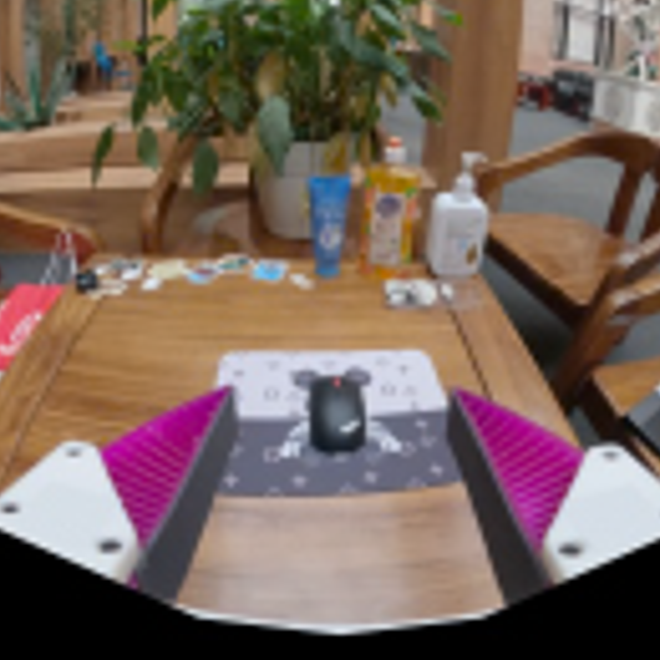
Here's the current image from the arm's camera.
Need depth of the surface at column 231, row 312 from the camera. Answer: 613 millimeters.
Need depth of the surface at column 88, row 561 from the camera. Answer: 67 millimeters.
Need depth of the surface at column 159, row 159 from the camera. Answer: 1123 millimeters.
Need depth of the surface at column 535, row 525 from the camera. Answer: 84 millimeters.
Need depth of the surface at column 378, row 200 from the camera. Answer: 618 millimeters.
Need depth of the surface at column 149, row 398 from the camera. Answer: 471 millimeters.
